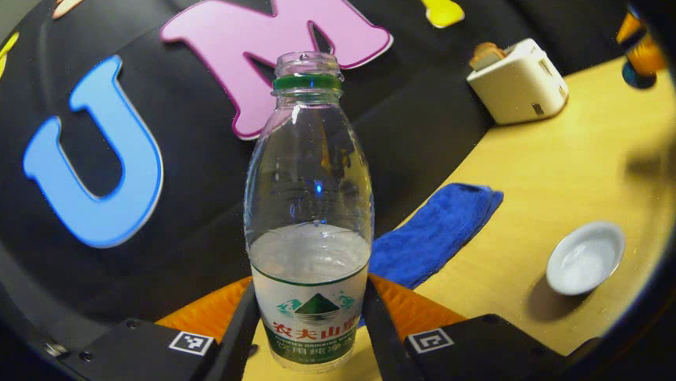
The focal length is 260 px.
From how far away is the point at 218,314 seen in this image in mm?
96

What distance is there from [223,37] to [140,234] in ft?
1.295

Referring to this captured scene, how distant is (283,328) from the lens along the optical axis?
0.113 m

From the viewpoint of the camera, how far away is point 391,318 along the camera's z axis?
102 millimetres

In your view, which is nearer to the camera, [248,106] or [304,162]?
[304,162]

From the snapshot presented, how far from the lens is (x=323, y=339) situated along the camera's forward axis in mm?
116

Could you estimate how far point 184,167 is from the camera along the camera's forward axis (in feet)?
1.047

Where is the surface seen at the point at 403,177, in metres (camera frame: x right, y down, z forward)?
(0.124, -0.024, 0.458)

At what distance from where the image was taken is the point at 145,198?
30.1 cm

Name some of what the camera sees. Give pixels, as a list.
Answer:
- uncapped clear bottle (309, 213)

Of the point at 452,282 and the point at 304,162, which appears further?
the point at 452,282

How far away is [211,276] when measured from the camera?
37.9cm

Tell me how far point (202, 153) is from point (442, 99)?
0.461 metres

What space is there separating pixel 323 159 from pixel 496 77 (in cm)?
54.1

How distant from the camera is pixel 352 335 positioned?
0.439ft

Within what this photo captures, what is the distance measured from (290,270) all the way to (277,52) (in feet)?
1.214

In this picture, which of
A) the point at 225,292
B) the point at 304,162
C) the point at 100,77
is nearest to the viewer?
the point at 304,162

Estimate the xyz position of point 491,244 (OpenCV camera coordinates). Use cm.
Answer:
(19.4, 8.2, 26.4)
